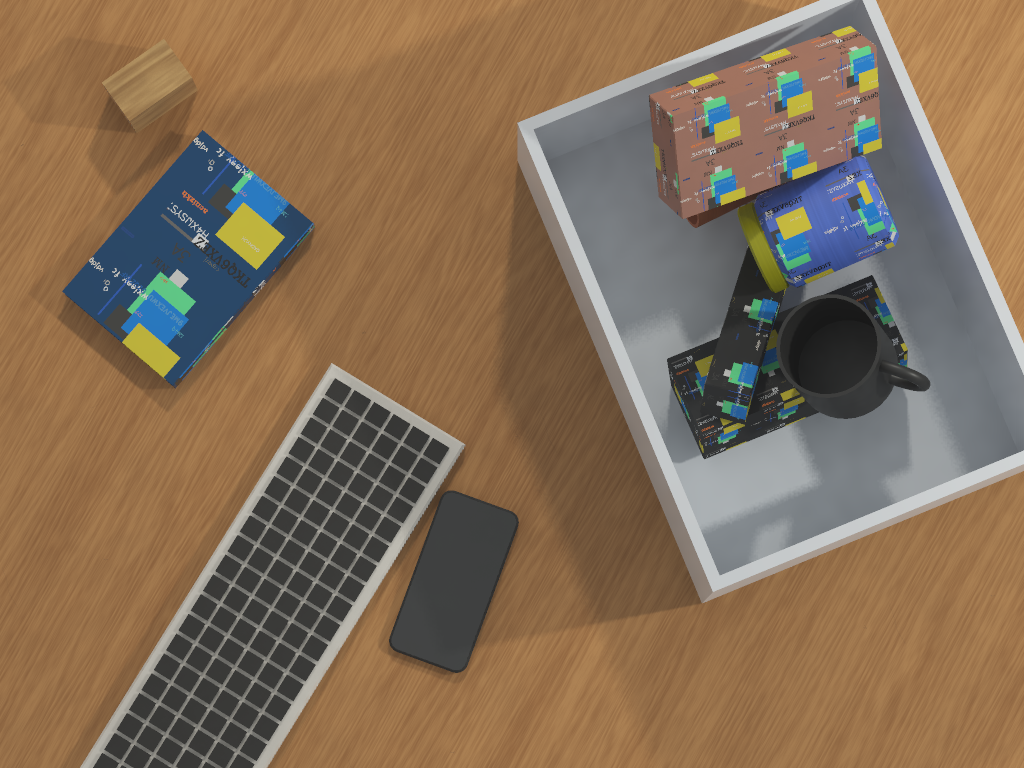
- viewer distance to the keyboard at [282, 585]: 2.90 m
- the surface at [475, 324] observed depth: 2.93 m
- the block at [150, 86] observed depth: 2.90 m
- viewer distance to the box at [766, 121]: 2.74 m
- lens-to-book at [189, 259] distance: 2.92 m
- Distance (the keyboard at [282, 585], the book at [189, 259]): 0.28 m
